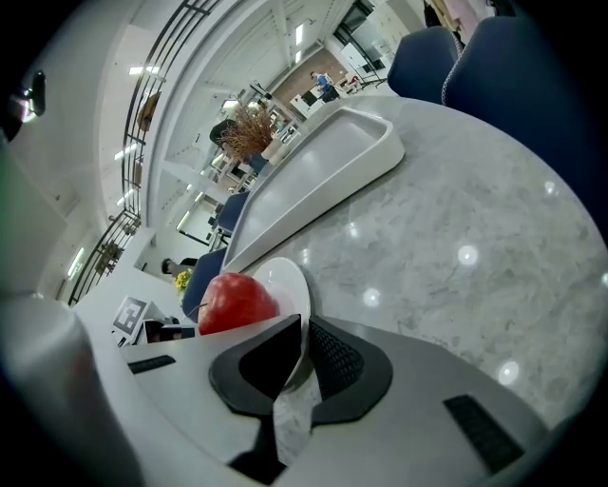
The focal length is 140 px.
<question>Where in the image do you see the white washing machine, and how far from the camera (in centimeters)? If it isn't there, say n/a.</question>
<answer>n/a</answer>
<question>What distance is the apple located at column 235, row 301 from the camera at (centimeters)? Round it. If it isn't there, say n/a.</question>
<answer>11 centimeters</answer>
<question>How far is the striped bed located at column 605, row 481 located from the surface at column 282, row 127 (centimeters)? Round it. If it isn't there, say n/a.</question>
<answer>n/a</answer>
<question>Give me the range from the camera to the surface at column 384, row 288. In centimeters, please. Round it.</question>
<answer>8 centimeters</answer>
